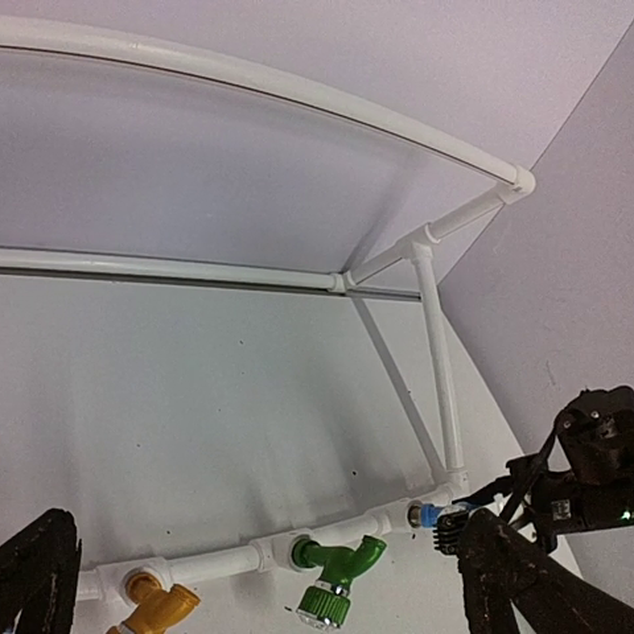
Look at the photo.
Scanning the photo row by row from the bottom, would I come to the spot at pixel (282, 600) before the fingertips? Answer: Yes.
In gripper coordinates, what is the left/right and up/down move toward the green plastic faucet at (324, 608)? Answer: 1.5 in right, then 9.4 in down.
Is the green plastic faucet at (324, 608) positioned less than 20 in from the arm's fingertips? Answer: Yes.
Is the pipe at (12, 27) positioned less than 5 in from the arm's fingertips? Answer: No.
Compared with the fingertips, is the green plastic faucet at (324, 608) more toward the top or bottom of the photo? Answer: Bottom.
